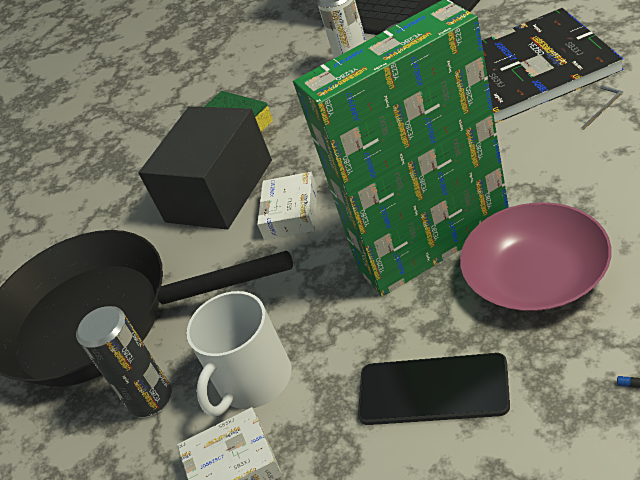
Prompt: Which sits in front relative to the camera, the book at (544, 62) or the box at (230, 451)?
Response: The box.

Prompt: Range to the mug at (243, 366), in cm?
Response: 87.2 cm.

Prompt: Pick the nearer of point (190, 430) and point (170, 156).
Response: Point (190, 430).

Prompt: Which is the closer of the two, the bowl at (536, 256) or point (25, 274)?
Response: The bowl at (536, 256).

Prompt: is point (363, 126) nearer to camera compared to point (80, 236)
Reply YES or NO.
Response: YES.

